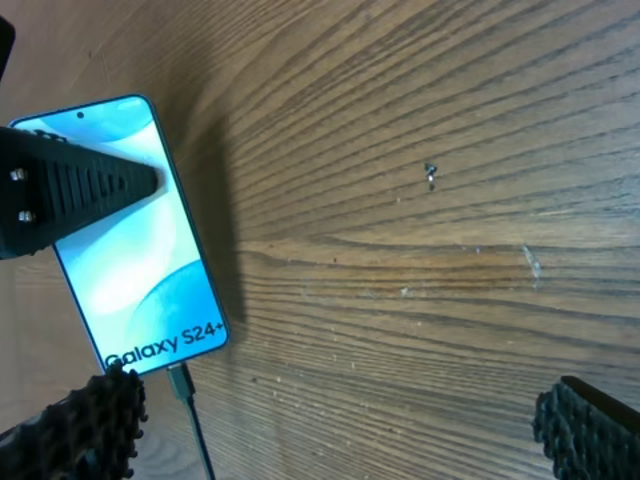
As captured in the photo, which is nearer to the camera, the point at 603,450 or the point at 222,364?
the point at 603,450

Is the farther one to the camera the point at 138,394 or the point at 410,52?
the point at 410,52

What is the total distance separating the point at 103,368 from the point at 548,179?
25.9 cm

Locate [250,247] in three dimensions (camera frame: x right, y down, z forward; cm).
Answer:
(-4.4, 0.5, 28.0)

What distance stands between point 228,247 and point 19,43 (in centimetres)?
61.2

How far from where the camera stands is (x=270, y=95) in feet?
0.847

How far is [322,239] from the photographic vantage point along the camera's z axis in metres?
0.233

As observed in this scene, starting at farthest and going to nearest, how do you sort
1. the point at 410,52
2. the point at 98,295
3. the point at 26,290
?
the point at 26,290 → the point at 98,295 → the point at 410,52

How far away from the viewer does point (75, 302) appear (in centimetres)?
25.6

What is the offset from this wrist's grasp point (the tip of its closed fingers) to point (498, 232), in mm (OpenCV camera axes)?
(62, -37, 69)

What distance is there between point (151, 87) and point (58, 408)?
34.6 cm

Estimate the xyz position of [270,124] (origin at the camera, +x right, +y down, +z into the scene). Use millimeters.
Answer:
(-29, -68, 259)

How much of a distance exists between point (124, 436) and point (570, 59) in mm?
169

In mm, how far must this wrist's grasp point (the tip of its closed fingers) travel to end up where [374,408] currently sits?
130

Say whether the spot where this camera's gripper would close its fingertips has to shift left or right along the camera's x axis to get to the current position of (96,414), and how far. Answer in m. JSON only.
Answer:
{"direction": "left", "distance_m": 0.046}

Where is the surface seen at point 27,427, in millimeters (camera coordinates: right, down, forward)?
(-45, 29, 70)

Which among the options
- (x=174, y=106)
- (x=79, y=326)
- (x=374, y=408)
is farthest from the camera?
(x=79, y=326)

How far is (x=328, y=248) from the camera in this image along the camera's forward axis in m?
0.230

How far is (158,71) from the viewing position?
35.8 centimetres

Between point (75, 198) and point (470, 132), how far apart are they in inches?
8.04

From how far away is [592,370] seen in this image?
0.142 metres

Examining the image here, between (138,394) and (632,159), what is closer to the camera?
(138,394)

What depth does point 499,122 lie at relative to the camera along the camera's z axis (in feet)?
0.528

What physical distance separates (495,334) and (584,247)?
0.048 m

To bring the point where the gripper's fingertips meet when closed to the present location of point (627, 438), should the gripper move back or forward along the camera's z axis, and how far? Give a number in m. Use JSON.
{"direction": "back", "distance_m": 0.028}

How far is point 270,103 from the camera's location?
259 mm

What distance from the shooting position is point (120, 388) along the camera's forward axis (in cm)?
8.6
